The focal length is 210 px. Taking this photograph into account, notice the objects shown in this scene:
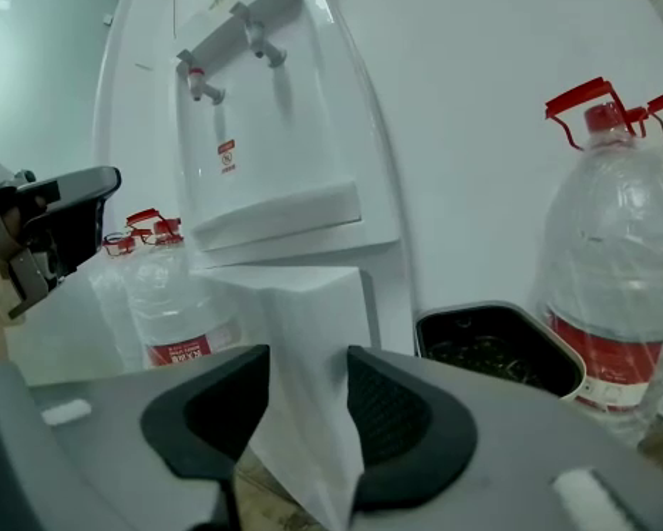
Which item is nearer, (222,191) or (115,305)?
(222,191)

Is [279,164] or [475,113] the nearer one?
[279,164]

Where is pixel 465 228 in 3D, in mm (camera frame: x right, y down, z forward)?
(269, -67, 394)

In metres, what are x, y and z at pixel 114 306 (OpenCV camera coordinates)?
(-0.577, 0.133, 0.418)

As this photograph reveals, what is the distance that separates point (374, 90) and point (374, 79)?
0.099 ft

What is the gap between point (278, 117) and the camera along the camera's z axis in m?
0.220

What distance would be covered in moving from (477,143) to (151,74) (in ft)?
4.612

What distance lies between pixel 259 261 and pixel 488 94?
53.2cm

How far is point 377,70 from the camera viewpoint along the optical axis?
369mm

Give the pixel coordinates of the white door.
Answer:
(310, 305)

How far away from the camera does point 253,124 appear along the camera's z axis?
0.766 feet

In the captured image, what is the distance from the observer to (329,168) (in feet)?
0.701

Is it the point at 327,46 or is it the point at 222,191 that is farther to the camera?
the point at 222,191

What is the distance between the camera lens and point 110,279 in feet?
1.223

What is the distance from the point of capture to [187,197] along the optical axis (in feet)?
0.875

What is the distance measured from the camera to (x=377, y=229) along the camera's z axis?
0.615 ft

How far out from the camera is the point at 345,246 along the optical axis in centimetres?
19.9

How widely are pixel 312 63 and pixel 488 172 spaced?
375mm
